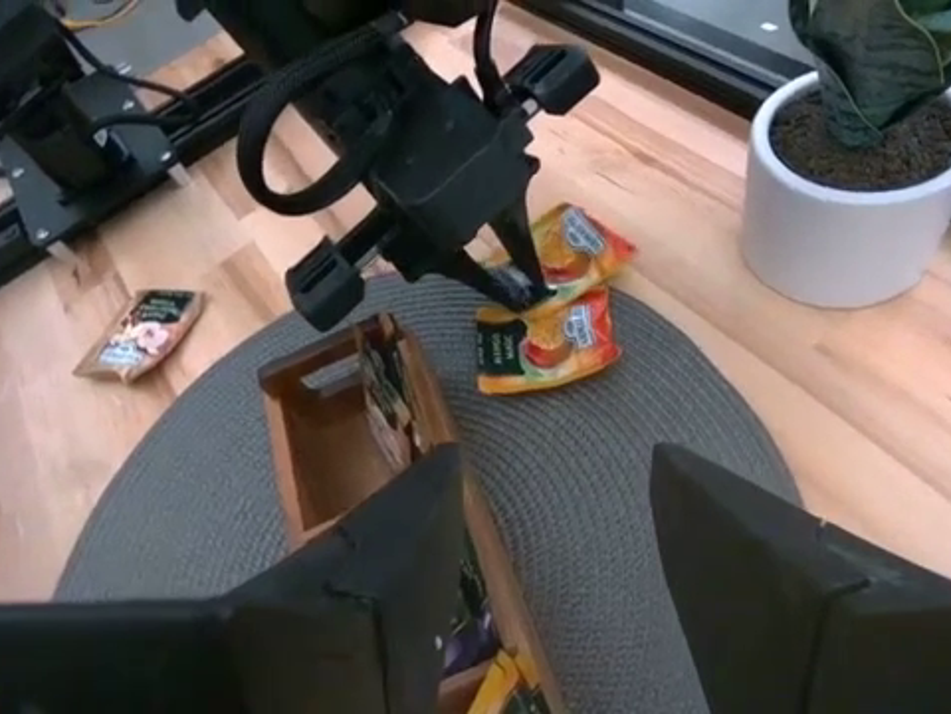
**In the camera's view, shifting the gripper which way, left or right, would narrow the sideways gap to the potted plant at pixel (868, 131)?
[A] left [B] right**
[B] right

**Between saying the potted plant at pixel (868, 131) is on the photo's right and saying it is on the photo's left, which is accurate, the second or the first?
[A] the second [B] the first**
[B] the first

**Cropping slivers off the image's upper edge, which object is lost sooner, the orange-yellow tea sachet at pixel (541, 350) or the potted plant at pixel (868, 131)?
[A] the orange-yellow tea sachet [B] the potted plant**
[B] the potted plant

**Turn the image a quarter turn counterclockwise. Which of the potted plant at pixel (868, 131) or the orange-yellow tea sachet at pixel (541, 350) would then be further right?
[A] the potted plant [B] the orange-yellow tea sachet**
[B] the orange-yellow tea sachet

